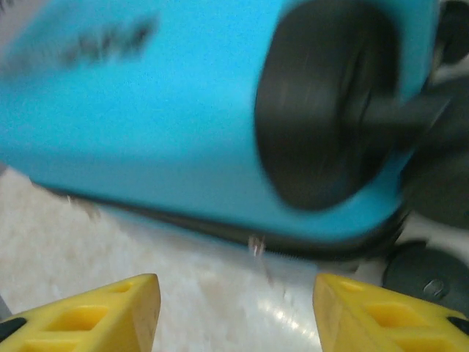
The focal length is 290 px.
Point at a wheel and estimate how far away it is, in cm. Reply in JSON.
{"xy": [330, 110], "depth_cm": 9.4}
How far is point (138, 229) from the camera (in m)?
0.36
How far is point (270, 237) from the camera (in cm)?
17.1
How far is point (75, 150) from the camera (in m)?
0.17
